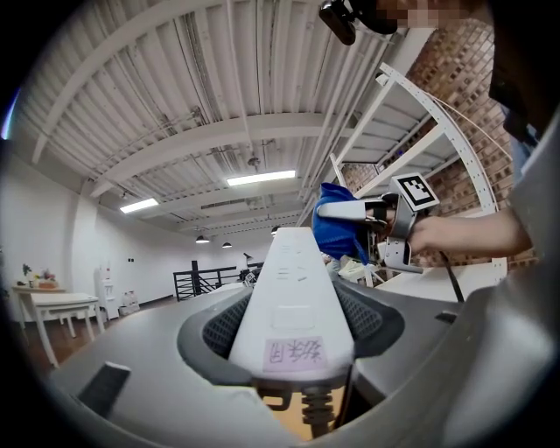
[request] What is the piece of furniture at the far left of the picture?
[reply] It is a white table with some small items on top.
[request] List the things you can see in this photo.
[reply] I can see a grey and white gripper, a person's arm, a square black-and-white marker, a blue fabric-like item, white metal shelving, a brick wall, ceiling lights, a black railing and a white table.
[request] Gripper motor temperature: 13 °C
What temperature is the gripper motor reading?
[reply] The gripper motor is reading 13 °C.
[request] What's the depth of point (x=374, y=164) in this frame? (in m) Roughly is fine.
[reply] around 1.3 m
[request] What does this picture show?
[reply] It is a fisheye view of a large white room with a metal ceiling, where a person's hand holds a device with a black-and-white marker next to something blue, behind a grey and white gripper in the foreground.
